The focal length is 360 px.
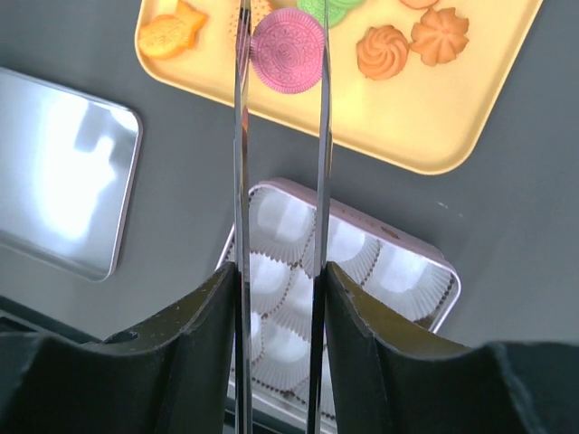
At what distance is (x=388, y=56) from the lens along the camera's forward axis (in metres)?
0.280

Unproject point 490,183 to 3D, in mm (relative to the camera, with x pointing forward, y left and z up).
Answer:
(298, -171, 31)

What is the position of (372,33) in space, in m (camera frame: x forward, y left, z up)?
(0.284, -0.067, 0.151)

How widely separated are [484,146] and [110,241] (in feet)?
1.212

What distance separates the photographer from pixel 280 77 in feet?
0.431

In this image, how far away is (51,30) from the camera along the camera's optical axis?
33.9 centimetres

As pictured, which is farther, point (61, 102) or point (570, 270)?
point (61, 102)

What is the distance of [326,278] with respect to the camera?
128 millimetres

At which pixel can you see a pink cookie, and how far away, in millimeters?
(288, 50), 128 millimeters

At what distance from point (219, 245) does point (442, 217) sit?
21.1 centimetres

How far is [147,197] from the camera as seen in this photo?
1.169ft

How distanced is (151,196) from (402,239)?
24.3 centimetres

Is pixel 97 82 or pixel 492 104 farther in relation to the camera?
pixel 97 82

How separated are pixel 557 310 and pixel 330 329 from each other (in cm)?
29.9

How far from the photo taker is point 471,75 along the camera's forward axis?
284 mm

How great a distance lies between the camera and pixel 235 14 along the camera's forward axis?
0.305 m

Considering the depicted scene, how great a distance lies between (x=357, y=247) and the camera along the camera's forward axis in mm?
322

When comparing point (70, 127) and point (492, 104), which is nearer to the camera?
point (492, 104)
